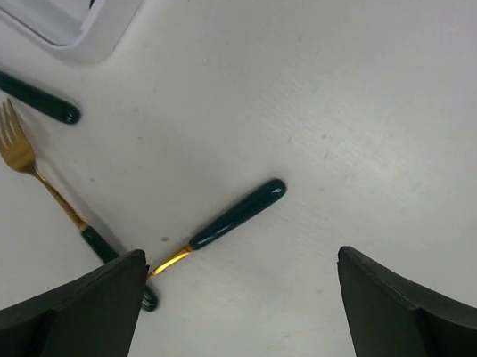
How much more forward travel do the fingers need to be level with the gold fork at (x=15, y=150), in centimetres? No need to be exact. Something like 11 cm.
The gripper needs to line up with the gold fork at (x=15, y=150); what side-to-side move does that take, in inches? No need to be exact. Something like 6 in left.
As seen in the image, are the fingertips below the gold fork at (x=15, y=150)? Yes.
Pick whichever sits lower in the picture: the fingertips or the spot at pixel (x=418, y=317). In the picture, the spot at pixel (x=418, y=317) appears lower than the fingertips.
